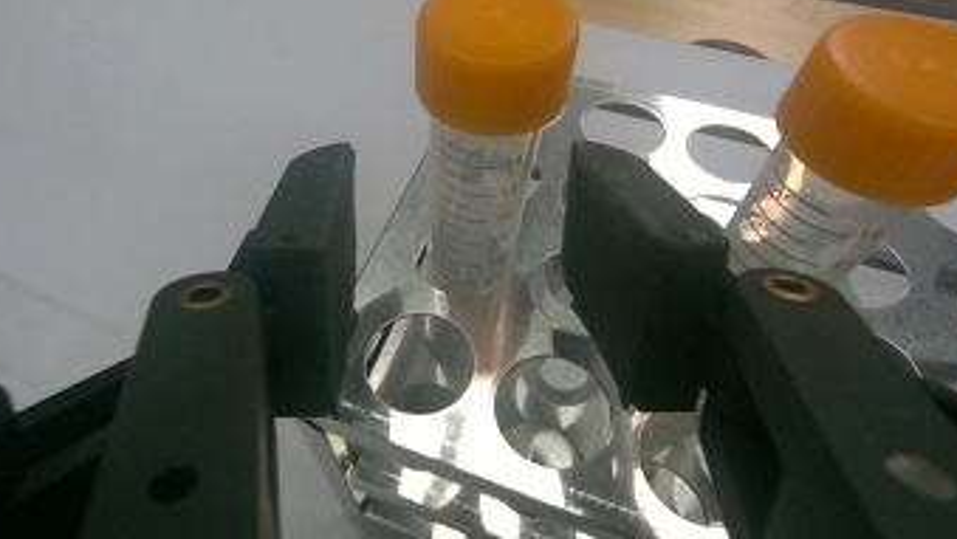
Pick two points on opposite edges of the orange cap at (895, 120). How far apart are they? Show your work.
Real size ~ 2.1 cm
Opposite edges: (854, 191), (949, 31)
Size in pixels = sqrt((949 - 854)**2 + (191 - 31)**2) = 186 px
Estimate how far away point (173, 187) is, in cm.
23.4
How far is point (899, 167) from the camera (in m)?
0.06
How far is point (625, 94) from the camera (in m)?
0.14
